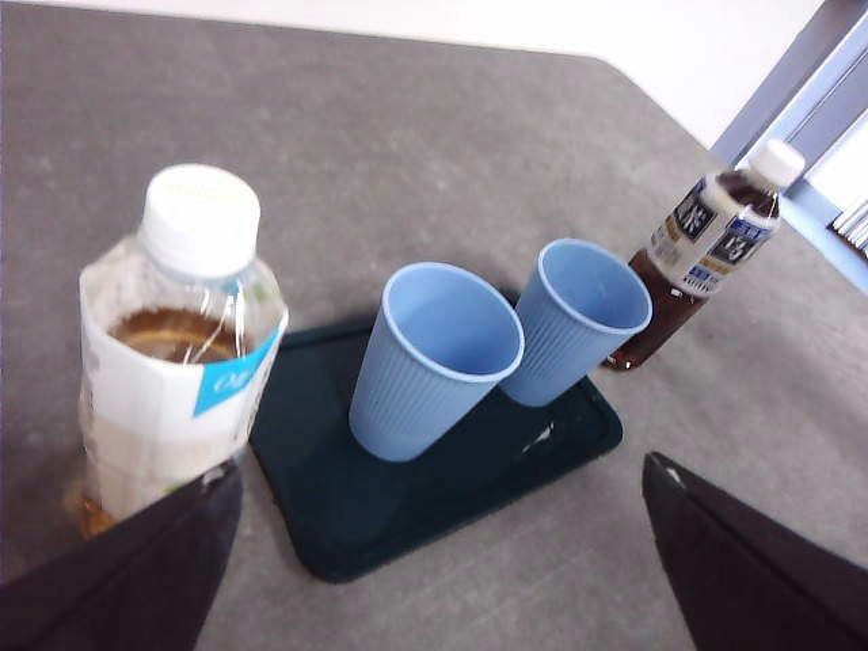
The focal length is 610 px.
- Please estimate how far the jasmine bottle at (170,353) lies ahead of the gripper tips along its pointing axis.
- Roughly 2.5 in ahead of the tips.
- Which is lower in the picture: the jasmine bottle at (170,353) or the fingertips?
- In the picture, the fingertips appear lower than the jasmine bottle at (170,353).
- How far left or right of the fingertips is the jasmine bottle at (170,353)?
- 3.2 in left, roughly.
